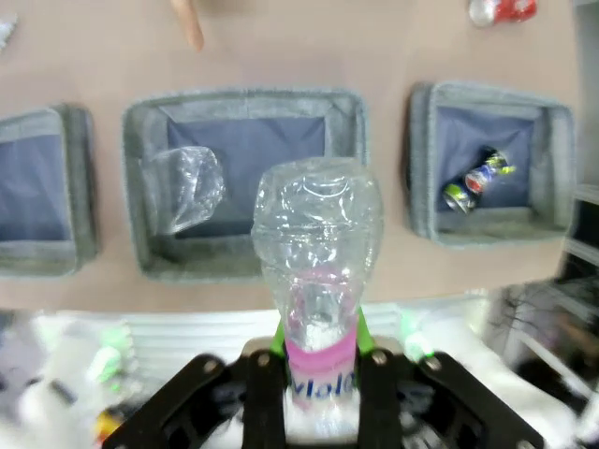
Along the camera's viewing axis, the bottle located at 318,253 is 0.1 m out.
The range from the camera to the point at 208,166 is 0.4 m.
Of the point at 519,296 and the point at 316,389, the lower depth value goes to the point at 316,389.
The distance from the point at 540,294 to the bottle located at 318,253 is 2.0 m.
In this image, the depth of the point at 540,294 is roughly 1.6 m.
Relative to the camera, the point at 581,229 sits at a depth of 1.3 m.
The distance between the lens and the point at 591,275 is 1.2 m.
